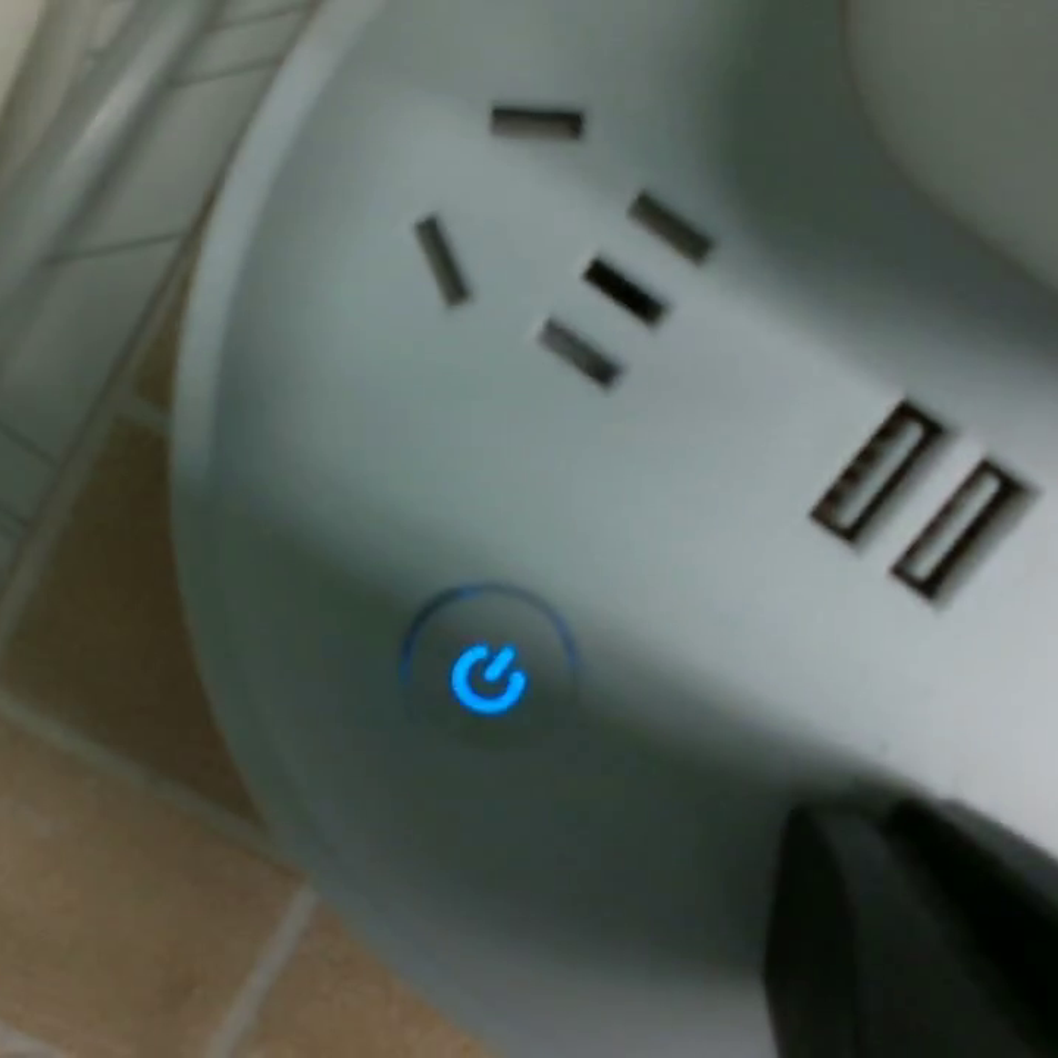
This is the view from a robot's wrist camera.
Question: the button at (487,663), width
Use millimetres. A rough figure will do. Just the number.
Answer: 16

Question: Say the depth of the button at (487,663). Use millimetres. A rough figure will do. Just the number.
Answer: 121

